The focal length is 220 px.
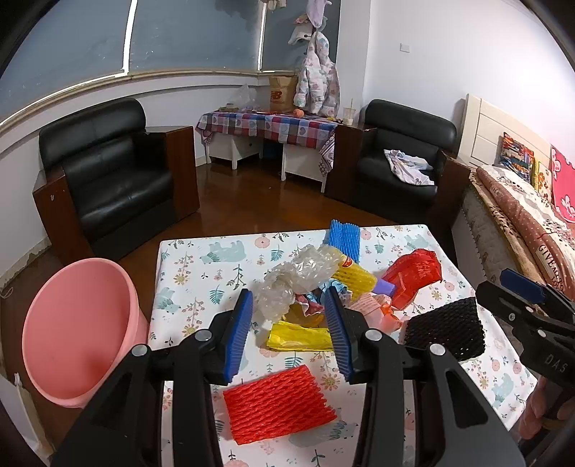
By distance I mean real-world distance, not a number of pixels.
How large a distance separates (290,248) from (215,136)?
192.8cm

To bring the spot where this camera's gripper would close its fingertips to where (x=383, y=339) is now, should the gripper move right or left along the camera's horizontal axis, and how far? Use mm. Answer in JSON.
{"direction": "right", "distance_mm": 36}

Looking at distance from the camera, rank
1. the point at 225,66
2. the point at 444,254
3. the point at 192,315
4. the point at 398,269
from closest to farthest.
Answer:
the point at 192,315 → the point at 398,269 → the point at 444,254 → the point at 225,66

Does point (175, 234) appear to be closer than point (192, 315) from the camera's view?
No

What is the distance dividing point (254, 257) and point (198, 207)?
1.122m

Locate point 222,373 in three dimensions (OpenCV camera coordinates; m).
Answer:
(-0.022, 0.047, 0.063)

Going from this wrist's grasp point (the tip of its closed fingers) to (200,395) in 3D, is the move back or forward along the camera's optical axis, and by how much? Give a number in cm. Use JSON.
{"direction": "back", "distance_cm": 8.3}

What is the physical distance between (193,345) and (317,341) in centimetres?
16.7

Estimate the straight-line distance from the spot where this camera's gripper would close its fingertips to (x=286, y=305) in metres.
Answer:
0.095

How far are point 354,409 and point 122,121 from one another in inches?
66.79

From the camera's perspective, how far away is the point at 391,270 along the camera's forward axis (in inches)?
11.34

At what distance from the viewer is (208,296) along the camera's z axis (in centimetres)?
26.7

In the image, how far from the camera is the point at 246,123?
1.613m

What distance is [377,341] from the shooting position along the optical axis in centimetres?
7.1

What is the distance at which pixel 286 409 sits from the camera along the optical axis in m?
0.151

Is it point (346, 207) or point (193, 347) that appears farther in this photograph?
point (346, 207)

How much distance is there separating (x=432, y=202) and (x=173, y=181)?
59.07 inches

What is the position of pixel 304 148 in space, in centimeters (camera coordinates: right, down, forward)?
(12.2, -65.1, 154.8)

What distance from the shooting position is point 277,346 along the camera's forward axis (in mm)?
211

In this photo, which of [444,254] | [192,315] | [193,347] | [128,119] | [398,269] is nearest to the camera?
[193,347]

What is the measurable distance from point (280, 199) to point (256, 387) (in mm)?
1436

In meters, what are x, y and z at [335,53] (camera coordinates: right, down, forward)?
(0.428, -1.657, 1.454)

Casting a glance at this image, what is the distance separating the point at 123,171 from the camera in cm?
100.1

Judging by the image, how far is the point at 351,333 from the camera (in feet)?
0.262

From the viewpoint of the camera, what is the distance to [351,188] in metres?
1.442

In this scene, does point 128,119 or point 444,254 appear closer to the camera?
point 444,254

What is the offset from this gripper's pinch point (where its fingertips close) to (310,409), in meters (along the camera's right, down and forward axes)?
(0.020, 0.120, 0.023)
